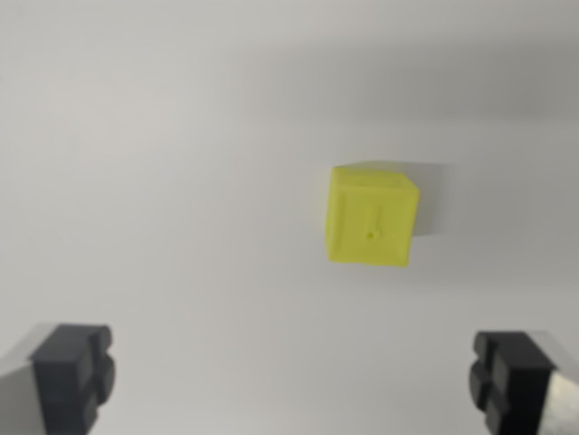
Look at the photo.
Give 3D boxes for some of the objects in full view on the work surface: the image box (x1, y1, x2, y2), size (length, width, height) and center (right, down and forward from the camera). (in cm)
yellow cube: [326, 167, 420, 267]; [5.7, 5.6, 5.1]; [5.5, -0.4, 32.6] cm

